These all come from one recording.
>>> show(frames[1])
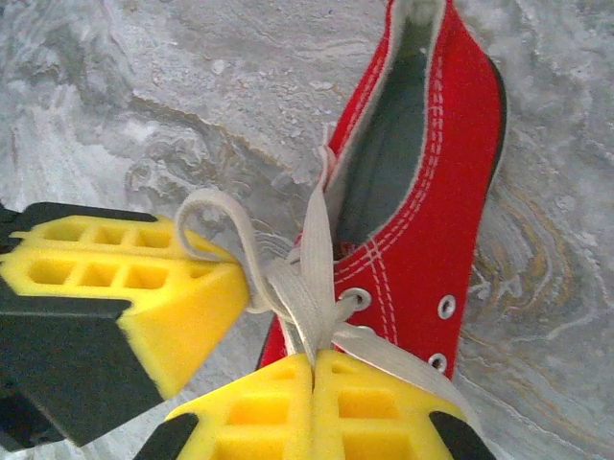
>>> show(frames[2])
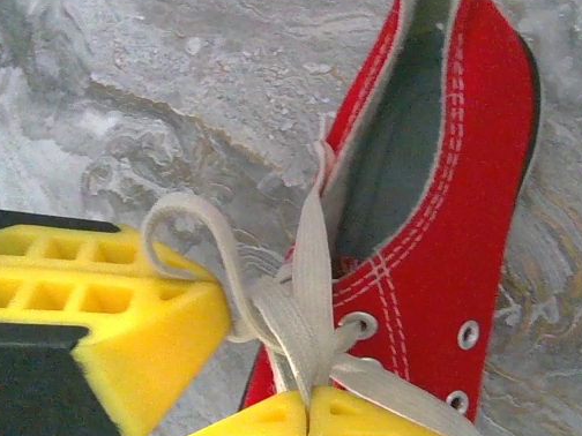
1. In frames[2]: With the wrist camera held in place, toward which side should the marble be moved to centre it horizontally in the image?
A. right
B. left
A.
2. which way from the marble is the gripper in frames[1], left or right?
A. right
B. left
A.
